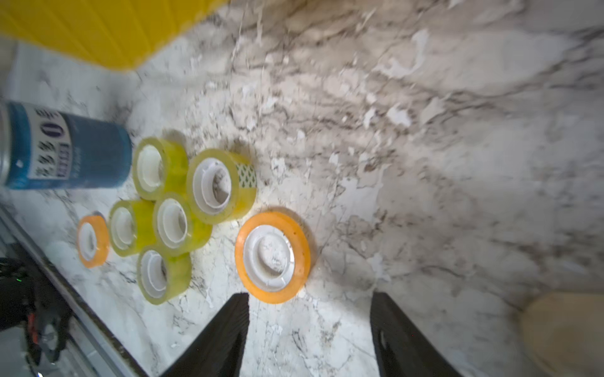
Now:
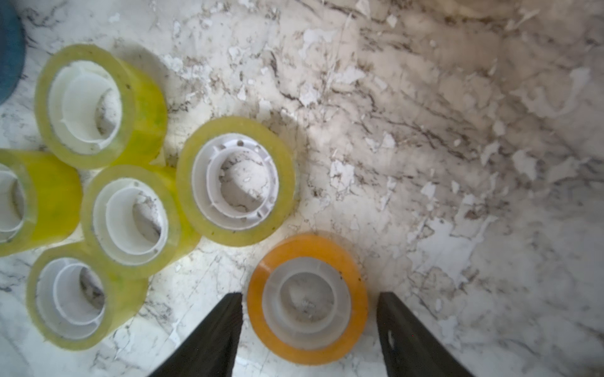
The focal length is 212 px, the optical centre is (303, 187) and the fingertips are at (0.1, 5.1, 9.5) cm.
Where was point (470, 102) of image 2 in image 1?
[345, 88]
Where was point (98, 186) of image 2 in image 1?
[158, 207]
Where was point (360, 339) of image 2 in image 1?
[312, 283]
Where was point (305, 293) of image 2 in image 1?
[273, 254]
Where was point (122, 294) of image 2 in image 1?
[176, 269]
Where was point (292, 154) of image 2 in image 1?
[245, 161]
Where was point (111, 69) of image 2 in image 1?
[156, 145]
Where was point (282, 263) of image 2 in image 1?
[249, 234]
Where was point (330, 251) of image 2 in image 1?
[274, 218]
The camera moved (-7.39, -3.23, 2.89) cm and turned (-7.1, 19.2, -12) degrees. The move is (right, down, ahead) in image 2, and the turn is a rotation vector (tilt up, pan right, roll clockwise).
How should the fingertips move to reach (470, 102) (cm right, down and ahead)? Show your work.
Match in image 1: (345, 88)
Lens distortion: small
With the camera's turn undone = (345, 88) rotated by (7.1, -19.2, 12) degrees = (297, 61)
Disparity in x = 297 - 470 = -173 px
Pixels from centre = 297 - 303 = -6 px
Depth = (focal length × move right - pixels from centre × move ahead) / disparity = (212 × (-7.39) - (-6) × 2.89) / (-173) = (-1566.68 - (-17.34)) / (-173) = -1549.34 / (-173) = 9.0 cm
Right of the camera ≈ 7.1 cm
Down from the camera ≈ -3.4 cm
From the fingertips = (right, down, depth) - fingertips = (7.1, -3.4, 9.0) - (0.1, 5.1, 9.5) = (7.0, -8.5, -0.5) cm
If I closed now, would that point be between the fingertips? no
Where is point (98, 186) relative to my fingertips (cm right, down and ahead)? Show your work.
Match in image 1: (158, 207)
Lens distortion: small
With the camera's turn undone = (158, 207) rotated by (7.1, -19.2, 12) degrees = (16, 131)
Disparity in x = 16 - 98 = -82 px
Pixels from centre = 16 - 303 = -287 px
Depth = (focal length × move right - pixels from centre × move ahead) / disparity = (212 × (-7.39) - (-287) × 2.89) / (-82) = (-1566.68 - (-829.43)) / (-82) = -737.25 / (-82) = 9.0 cm
Right of the camera = (x - centre x) × depth / focal length = (98 - 303) × 9.0 / 212 = -8.7 cm
Down from the camera = (y - centre y) × depth / focal length = (186 - 187) × 9.0 / 212 = 0.0 cm
From the fingertips = (right, down, depth) - fingertips = (-8.7, 0.0, 9.0) - (0.1, 5.1, 9.5) = (-8.8, -5.1, -0.5) cm
If I closed now, would that point be between the fingertips? no
